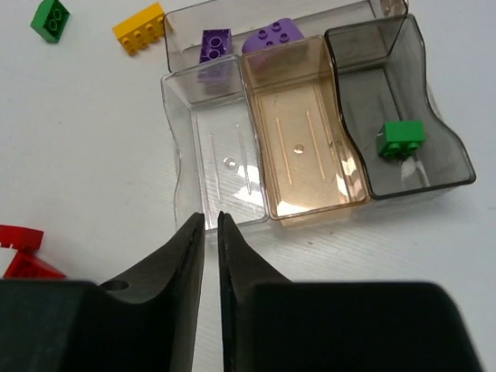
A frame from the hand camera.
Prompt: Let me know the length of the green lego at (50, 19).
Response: ~0.053 metres

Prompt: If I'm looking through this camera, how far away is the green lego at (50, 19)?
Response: ~0.455 metres

